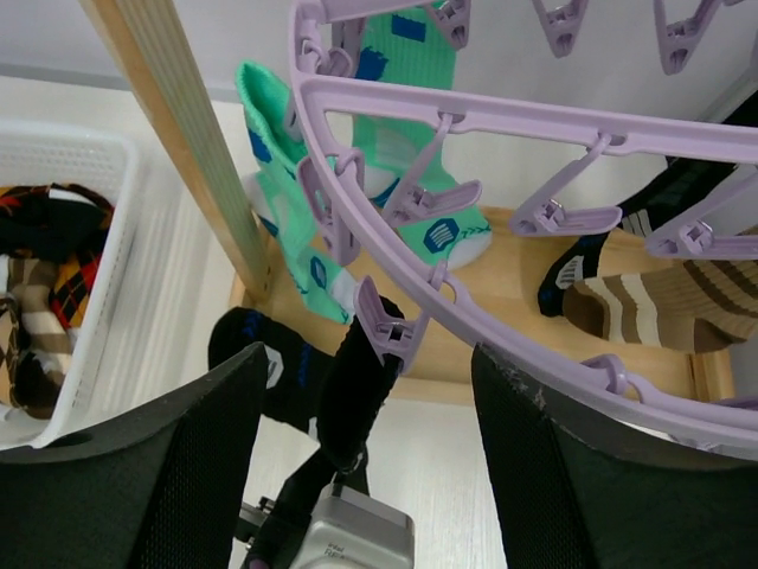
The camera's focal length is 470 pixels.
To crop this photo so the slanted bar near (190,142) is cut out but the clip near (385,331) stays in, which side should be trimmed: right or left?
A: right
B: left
B
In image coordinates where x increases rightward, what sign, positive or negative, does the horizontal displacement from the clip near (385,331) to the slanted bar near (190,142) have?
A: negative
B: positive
A
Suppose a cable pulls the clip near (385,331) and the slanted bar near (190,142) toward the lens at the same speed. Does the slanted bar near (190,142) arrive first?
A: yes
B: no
B
